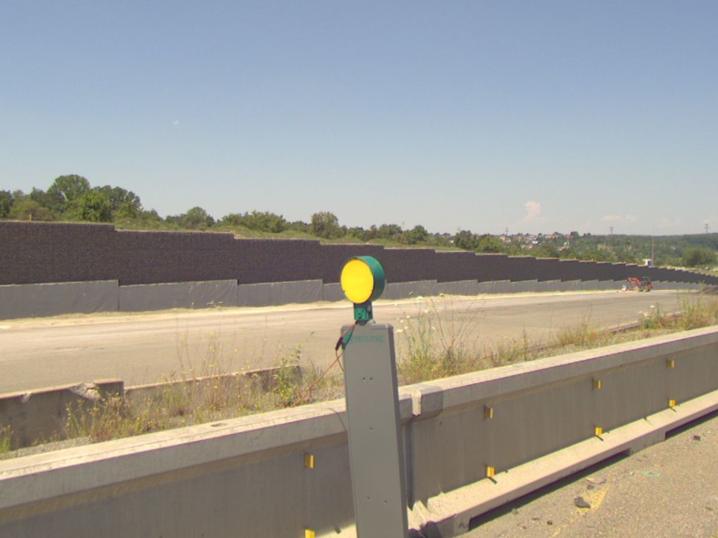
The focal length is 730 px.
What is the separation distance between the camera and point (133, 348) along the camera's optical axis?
70.1 ft

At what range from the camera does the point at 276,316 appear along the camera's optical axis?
1461 inches

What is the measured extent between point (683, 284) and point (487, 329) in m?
11.1

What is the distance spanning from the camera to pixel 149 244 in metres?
41.5

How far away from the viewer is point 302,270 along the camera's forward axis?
2143 inches

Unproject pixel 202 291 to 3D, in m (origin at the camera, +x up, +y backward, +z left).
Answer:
(-1.36, -44.99, 9.86)

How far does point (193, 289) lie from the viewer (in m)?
44.3

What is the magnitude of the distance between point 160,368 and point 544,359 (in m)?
10.2

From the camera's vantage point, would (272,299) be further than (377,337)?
Yes

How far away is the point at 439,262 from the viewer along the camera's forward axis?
74163 mm

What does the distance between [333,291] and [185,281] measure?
16.2 m

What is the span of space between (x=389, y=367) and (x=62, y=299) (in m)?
30.5

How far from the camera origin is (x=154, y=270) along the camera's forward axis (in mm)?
41914

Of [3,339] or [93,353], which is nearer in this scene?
[93,353]

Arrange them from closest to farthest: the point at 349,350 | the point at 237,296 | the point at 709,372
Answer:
the point at 709,372
the point at 349,350
the point at 237,296

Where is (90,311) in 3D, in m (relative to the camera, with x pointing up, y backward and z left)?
(-2.24, -37.72, 14.36)

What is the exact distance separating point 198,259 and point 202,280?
50.5 inches

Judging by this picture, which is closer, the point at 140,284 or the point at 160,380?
the point at 160,380

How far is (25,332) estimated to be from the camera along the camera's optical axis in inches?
1031

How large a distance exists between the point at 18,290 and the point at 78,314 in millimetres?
3420

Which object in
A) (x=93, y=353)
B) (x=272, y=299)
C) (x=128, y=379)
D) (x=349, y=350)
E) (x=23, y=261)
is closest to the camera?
(x=128, y=379)

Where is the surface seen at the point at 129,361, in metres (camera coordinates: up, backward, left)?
(-2.32, -18.58, 5.99)

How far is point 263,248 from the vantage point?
50.5 metres
